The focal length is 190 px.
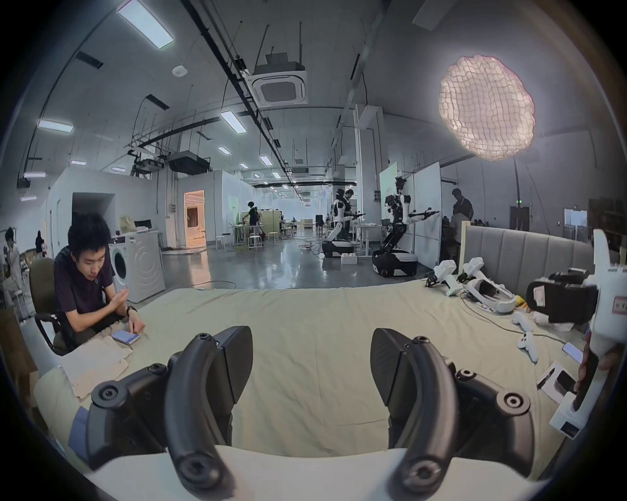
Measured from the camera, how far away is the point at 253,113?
3.511m

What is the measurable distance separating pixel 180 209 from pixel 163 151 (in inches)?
94.74

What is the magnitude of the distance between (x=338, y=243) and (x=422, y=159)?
5832mm

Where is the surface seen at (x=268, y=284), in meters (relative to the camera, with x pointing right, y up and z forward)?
(-0.664, -0.486, 2.626)

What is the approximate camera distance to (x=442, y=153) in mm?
5994

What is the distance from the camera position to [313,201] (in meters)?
6.951

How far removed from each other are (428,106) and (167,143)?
9.110 m

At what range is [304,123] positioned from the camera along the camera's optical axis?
5.849 metres

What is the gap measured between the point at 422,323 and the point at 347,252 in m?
3.402

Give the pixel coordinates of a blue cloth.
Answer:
(77, 429)

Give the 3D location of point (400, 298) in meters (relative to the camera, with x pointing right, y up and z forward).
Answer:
(0.427, -0.235, 0.837)

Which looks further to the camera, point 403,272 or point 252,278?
point 252,278

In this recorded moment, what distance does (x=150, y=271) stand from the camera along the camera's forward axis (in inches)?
70.13

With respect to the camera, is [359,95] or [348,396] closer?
[348,396]

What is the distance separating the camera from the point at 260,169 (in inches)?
281.26

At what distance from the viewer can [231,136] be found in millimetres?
5582

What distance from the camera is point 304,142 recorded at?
22.236 ft

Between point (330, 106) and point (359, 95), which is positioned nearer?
point (359, 95)
